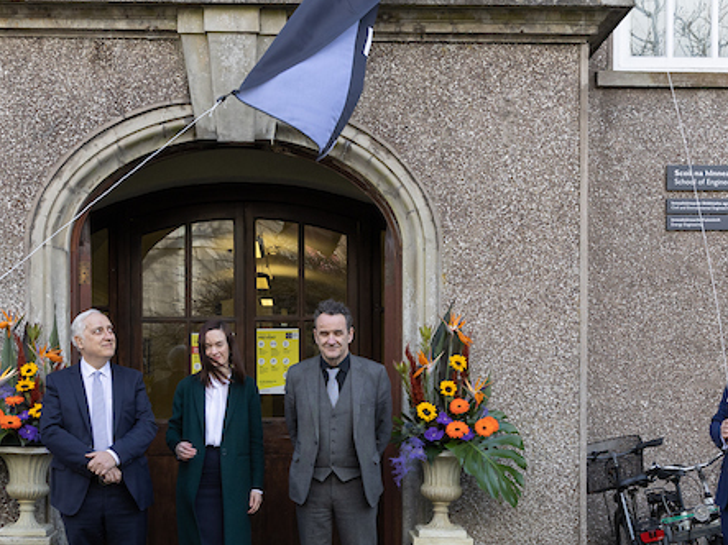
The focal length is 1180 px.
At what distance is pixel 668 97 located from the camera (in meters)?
8.06

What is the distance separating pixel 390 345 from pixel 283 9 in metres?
2.02

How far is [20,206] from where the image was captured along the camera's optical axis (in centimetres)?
680

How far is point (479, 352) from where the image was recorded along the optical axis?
683 cm

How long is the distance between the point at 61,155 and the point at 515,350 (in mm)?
2840

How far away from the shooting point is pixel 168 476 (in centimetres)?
805

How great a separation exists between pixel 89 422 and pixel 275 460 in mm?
2171

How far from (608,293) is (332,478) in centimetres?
256

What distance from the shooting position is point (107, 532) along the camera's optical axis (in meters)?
5.99

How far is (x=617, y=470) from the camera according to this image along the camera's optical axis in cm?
685

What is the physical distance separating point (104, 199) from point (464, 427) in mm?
2592

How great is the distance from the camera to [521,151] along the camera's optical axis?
22.9 ft

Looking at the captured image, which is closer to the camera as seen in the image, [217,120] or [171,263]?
[217,120]

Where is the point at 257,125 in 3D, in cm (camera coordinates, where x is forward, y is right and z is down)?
(700, -62, -84)

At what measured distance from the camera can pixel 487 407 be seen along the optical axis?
21.9ft

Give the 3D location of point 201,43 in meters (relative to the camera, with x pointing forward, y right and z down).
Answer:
(6.91, -0.93, -1.29)

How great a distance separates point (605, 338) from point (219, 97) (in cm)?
299

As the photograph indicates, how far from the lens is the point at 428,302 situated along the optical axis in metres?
6.86

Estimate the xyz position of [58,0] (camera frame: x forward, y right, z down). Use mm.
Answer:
(6791, -1708, -1497)
